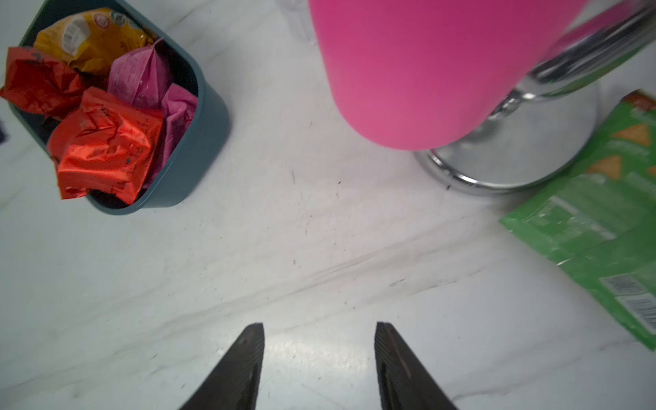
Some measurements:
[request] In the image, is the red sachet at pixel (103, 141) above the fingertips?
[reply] Yes.
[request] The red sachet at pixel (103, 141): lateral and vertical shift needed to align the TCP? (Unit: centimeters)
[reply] It needs 19.5 cm left and 4.4 cm up.
